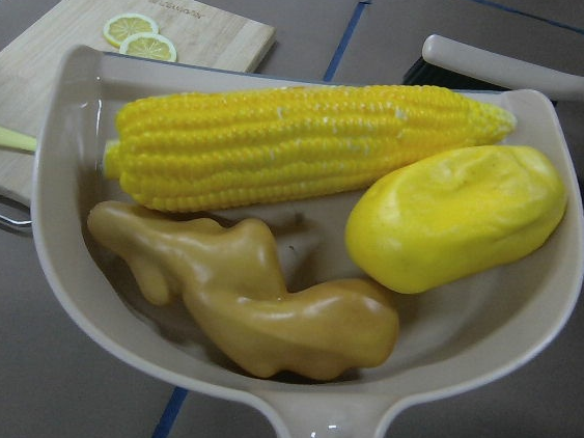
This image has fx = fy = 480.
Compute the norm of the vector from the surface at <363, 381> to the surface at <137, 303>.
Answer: ~8.7 centimetres
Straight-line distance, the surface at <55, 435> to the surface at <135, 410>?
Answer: ~5.4 centimetres
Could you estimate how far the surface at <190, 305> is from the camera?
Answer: ~16.2 centimetres
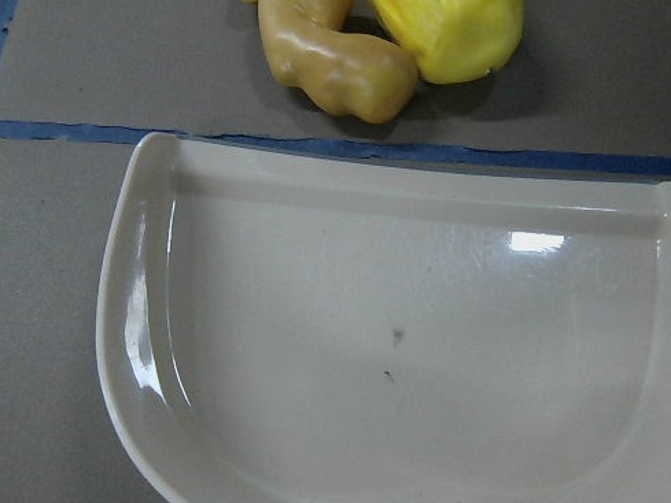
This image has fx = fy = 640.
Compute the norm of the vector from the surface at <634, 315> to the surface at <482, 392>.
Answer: ~7.4 centimetres
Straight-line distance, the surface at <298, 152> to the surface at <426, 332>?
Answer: ~10.2 centimetres
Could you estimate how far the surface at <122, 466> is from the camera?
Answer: ~23.8 centimetres
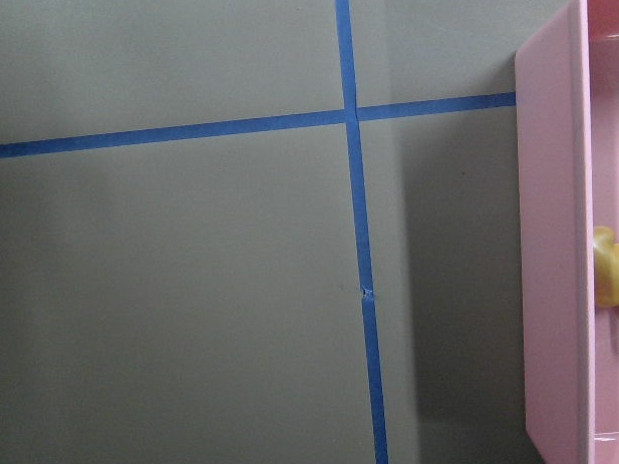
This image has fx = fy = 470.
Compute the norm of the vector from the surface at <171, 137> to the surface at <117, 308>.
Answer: ~13.7 centimetres
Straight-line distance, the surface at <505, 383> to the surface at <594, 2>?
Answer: ~26.7 centimetres
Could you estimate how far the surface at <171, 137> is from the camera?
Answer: ~34.3 centimetres
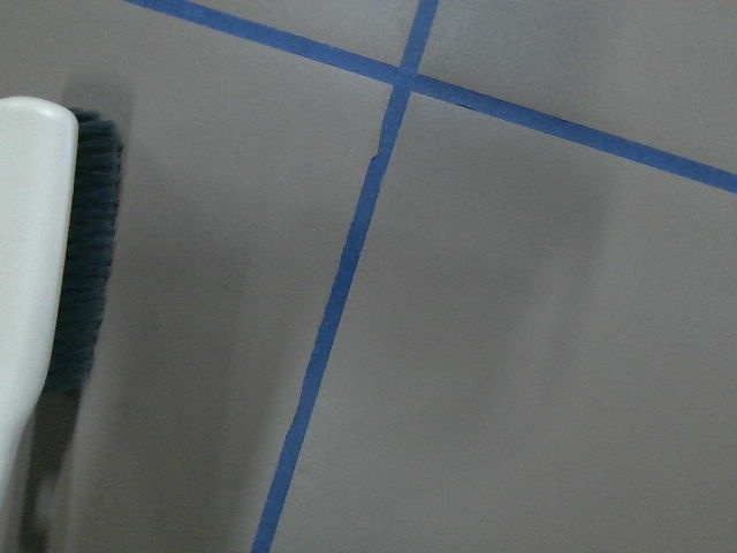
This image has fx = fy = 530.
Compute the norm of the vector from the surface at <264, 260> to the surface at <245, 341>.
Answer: ~4.7 centimetres
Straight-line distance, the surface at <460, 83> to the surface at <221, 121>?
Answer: ~13.3 centimetres
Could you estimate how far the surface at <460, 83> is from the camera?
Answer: ~29.5 centimetres
